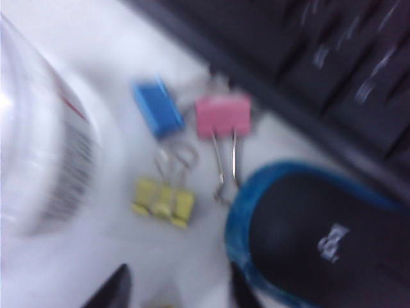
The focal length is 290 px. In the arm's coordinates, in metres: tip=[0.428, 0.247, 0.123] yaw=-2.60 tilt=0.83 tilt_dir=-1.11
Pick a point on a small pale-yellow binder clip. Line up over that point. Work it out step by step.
Small pale-yellow binder clip: pixel (165, 199)
Spot straight below the gripper: (181, 258)
Gap right in the image ≈ -0.009 m
Gap up in the image ≈ 0.024 m
Image right, in the arm's axes = (cos(yaw), sin(yaw)) = (cos(-2.60), sin(-2.60)) = (-0.857, -0.516)
Image up, in the arm's axes = (-sin(yaw), cos(yaw)) = (0.516, -0.857)
Move = gap right × image right + gap up × image up = -0.009 × (-0.857, -0.516) + 0.024 × (0.516, -0.857) = (0.020, -0.016) m
Target = tip + move = (0.428, 0.247) + (0.020, -0.016) = (0.448, 0.231) m
Length of the move = √(0.020² + (-0.016)²) = 0.026 m
Lined up already (within 0.02 m)? 0.026 ≥ 0.02, so no
